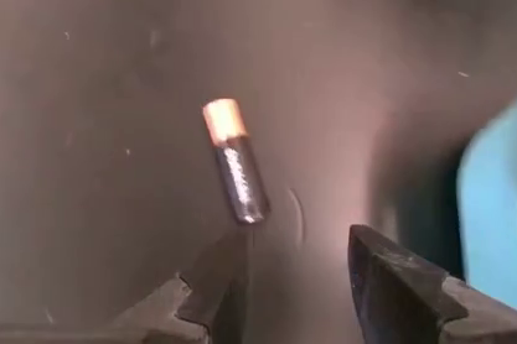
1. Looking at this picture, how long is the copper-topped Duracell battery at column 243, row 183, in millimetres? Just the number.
56
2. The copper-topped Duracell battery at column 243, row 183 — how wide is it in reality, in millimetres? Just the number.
15
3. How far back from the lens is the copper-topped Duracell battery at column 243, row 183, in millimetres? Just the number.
174
